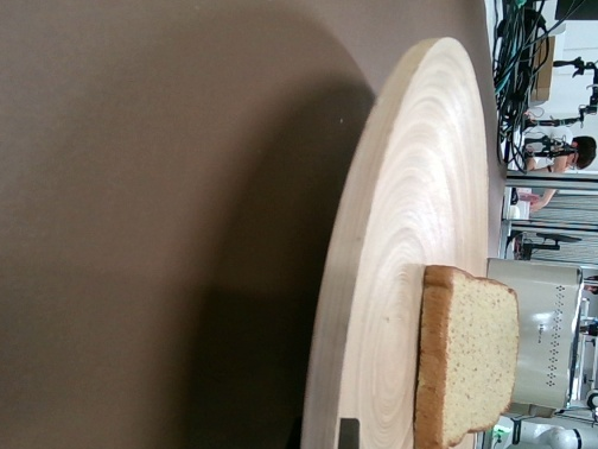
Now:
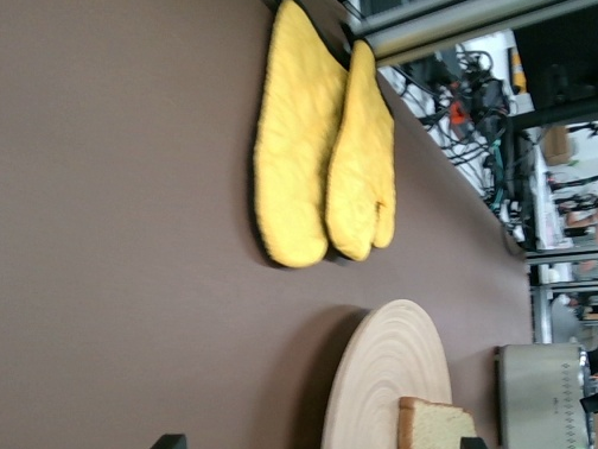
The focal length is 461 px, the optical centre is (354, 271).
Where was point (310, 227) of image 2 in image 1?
out of view
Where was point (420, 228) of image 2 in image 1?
[447, 32]
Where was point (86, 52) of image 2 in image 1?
out of view
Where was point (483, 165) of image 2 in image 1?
[498, 31]
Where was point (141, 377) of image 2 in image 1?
out of view
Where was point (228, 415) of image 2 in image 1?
out of view
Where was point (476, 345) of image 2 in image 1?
hidden
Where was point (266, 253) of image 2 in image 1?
out of view
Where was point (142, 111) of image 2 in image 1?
out of view
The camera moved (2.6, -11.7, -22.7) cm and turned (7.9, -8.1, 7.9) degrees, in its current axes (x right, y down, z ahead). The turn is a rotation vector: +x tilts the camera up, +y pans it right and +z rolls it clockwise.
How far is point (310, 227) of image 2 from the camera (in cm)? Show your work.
Same point in image 1: out of view, so can't triangulate
Depth ≈ 38.0 cm
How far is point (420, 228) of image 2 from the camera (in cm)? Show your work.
Same point in image 1: (447, 32)
Lens distortion: small
Without the rotation = (447, 32) rotated by (-7.9, 8.1, -7.9) degrees = (480, 87)
Disparity in y = 87 - 228 = -141 px
Pixels from centre = 87 - 271 = -184 px
Depth = (focal length × move down - pixels from centre × move ahead) / disparity = (461 × (-11.7) - (-184) × (-22.7)) / (-141) = (-5393.7 - 4176.8) / (-141) = -9570.5 / (-141) = 67.9 cm
